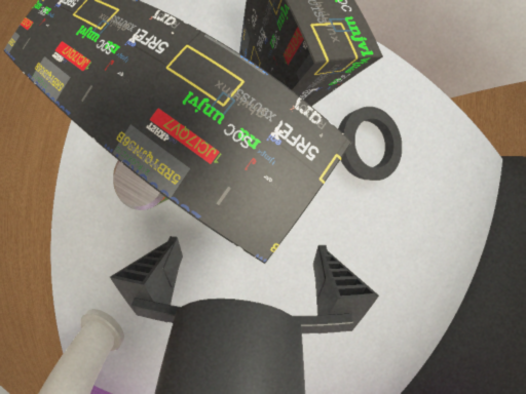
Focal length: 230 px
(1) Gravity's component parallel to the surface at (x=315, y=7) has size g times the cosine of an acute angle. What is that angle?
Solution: 90 deg
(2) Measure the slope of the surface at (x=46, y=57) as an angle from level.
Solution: 0 deg
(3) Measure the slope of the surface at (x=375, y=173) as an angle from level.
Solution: 0 deg
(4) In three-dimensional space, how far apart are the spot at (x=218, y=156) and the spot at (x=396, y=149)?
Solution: 0.342 meters
